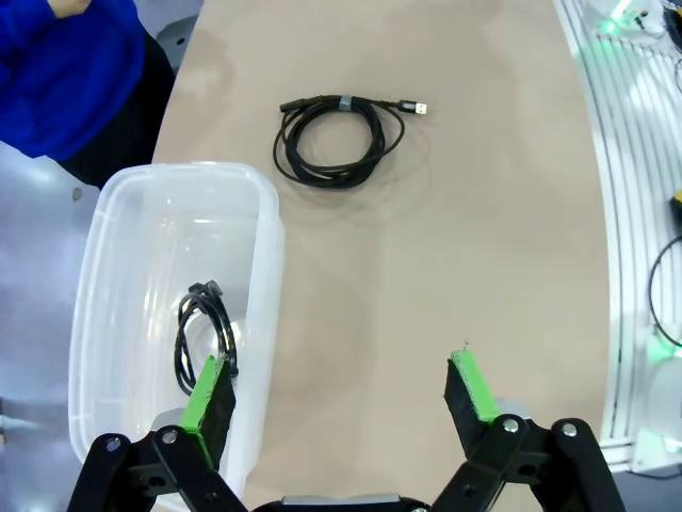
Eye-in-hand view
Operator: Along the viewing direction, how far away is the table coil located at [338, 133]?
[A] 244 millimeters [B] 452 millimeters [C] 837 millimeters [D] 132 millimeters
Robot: [B] 452 millimeters
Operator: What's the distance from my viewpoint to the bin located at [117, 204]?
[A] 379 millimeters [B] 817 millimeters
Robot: [A] 379 millimeters
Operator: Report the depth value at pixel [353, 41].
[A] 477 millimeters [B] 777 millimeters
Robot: [A] 477 millimeters
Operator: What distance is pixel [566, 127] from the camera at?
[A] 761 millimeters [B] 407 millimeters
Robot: [B] 407 millimeters
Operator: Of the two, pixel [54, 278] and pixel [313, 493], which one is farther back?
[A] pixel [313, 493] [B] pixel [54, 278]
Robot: [B] pixel [54, 278]
